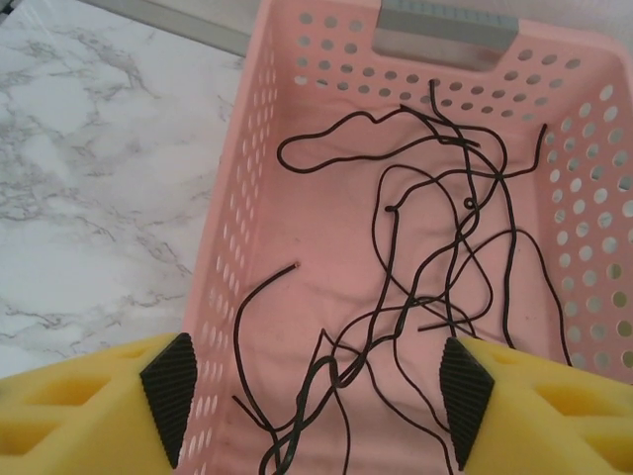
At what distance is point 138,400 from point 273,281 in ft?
0.527

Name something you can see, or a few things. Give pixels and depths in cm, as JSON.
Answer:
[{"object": "pink basket", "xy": [247, 198], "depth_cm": 20.9}]

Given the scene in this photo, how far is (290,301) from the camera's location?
0.230 metres

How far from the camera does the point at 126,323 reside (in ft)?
0.728

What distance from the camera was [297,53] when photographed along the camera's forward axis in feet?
0.776

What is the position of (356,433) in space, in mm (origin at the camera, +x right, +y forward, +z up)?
(23, 209, -107)

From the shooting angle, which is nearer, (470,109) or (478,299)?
(478,299)

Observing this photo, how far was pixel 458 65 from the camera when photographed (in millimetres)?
238

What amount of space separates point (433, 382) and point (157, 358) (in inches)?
7.23

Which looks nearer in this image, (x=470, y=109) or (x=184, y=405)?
(x=184, y=405)

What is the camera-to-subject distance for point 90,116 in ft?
0.875

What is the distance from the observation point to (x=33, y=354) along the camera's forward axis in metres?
0.212

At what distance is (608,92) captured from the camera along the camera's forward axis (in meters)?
0.220

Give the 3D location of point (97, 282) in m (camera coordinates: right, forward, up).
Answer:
(-0.130, 0.228, -0.027)

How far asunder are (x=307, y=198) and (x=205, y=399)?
0.440ft

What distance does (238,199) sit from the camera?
0.187 m

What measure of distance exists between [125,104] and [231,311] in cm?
17.5

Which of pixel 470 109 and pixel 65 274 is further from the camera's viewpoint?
pixel 470 109
